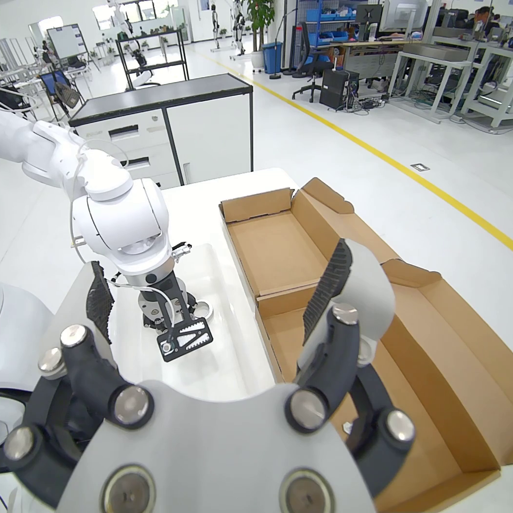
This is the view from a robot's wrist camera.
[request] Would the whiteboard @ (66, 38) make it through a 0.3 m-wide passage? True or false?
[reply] false
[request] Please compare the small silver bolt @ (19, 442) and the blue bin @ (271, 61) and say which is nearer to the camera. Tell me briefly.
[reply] That's the small silver bolt.
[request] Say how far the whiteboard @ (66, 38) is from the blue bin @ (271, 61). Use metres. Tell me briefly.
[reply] My estimate is 3.86 m.
